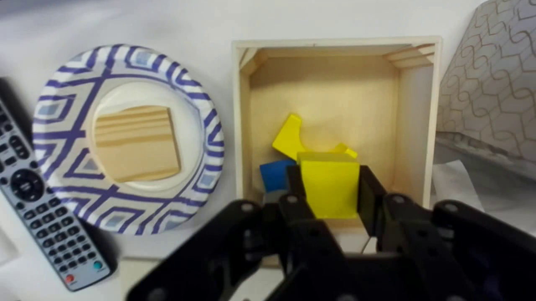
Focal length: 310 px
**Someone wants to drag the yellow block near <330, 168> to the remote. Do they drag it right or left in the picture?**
left

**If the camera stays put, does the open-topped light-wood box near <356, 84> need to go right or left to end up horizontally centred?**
left

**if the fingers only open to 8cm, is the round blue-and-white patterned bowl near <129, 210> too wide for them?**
yes

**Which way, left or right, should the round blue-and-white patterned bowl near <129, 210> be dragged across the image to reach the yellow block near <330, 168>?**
right

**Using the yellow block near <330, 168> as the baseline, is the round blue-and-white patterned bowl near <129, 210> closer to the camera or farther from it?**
farther

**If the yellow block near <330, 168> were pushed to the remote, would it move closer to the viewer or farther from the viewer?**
farther

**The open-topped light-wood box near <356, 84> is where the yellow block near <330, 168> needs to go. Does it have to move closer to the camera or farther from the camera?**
farther

